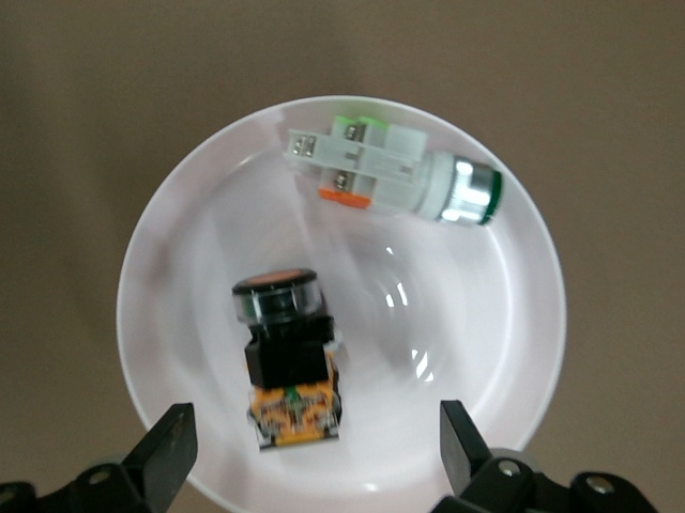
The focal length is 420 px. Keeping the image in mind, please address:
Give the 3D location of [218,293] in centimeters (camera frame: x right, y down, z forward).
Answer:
(-5.6, 1.6, 18.4)

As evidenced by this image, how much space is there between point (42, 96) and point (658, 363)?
1.001ft

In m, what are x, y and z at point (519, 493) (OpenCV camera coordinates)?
(0.040, 0.054, 0.094)

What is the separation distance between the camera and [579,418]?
0.634 feet

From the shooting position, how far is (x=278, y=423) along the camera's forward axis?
0.163 metres

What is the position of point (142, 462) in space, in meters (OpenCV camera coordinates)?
(-0.056, 0.056, 0.113)

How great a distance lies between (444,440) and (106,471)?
0.103 m

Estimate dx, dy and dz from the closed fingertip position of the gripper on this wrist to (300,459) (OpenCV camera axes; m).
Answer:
(-0.010, 0.032, 0.024)

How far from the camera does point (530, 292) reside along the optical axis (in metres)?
0.179

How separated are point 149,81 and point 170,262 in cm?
8.0

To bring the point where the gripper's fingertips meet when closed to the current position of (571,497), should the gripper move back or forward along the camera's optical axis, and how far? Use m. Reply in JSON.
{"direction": "back", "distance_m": 0.066}

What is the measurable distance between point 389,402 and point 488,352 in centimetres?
5.0

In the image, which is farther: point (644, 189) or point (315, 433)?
point (644, 189)

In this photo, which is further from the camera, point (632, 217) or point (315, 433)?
point (632, 217)

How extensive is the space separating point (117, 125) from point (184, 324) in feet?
0.306

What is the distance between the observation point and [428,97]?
0.602 feet

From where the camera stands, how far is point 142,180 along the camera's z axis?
0.603ft

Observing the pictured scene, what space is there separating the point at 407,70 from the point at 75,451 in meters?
0.232

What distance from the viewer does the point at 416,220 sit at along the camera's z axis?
0.597ft

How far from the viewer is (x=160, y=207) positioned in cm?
17.0

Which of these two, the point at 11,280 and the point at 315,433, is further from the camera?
the point at 11,280

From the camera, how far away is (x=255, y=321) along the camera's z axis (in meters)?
0.158

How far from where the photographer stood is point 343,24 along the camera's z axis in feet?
0.593

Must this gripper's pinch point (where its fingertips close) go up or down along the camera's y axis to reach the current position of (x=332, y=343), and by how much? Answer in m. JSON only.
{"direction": "up", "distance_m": 0.025}

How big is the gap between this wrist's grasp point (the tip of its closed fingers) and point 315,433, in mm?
10
